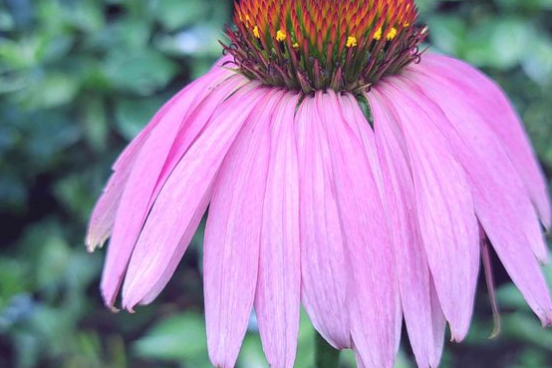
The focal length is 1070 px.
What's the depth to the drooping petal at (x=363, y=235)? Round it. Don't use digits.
Sixteen centimetres.
